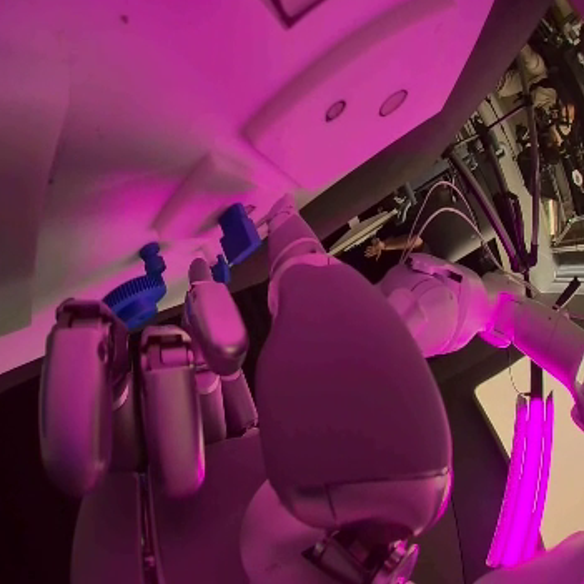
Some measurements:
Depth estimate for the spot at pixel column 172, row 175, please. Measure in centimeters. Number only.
8.8
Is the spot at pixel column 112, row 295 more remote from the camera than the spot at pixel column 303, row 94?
Yes.
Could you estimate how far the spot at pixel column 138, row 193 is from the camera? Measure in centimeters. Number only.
8.2
